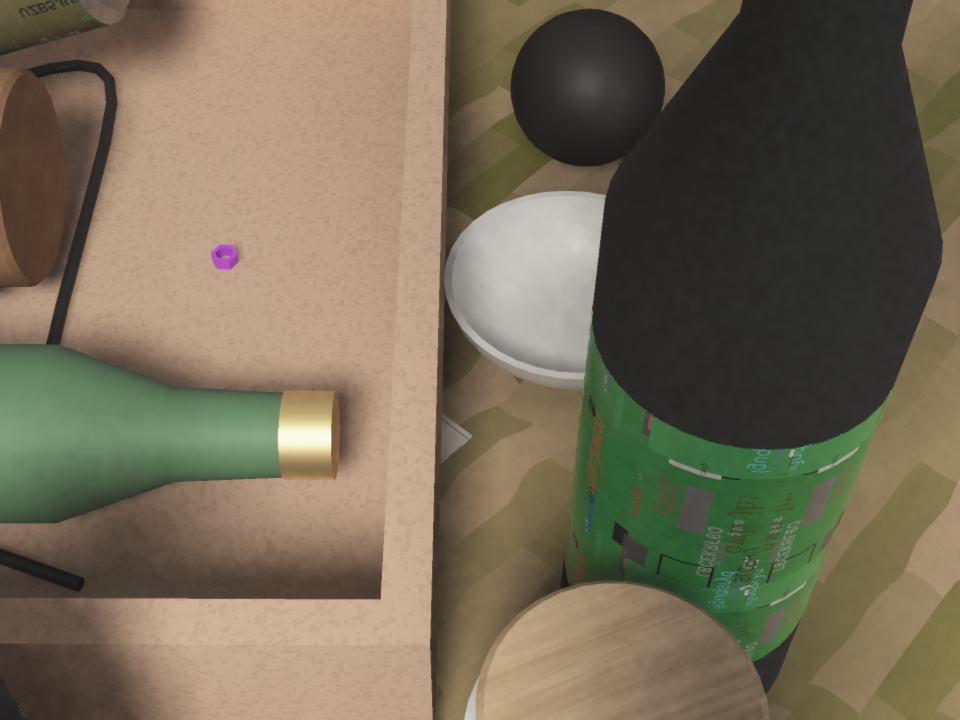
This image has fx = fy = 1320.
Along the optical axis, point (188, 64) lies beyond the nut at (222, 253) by 83 mm.
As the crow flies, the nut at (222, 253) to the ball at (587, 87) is 164 mm.
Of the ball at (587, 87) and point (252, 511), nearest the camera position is point (252, 511).
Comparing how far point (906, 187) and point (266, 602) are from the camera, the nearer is point (906, 187).
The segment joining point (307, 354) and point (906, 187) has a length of 289 mm.
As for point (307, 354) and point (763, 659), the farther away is point (307, 354).
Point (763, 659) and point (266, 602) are 148 mm apart.
